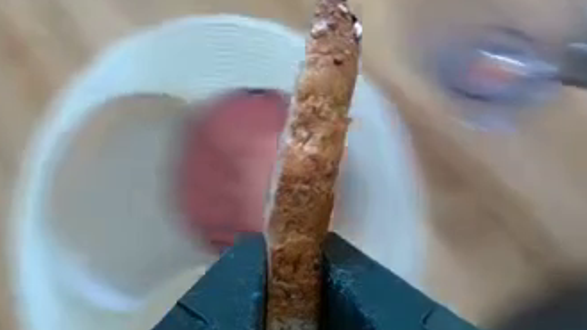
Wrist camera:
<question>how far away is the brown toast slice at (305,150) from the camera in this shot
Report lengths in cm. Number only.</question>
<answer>9.9</answer>
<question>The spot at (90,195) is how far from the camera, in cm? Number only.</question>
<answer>50.9</answer>
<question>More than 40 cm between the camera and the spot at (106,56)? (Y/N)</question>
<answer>Y.</answer>
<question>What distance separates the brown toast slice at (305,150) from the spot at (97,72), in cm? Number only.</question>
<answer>47.4</answer>
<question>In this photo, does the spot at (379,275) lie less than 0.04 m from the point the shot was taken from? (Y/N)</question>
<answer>N.</answer>
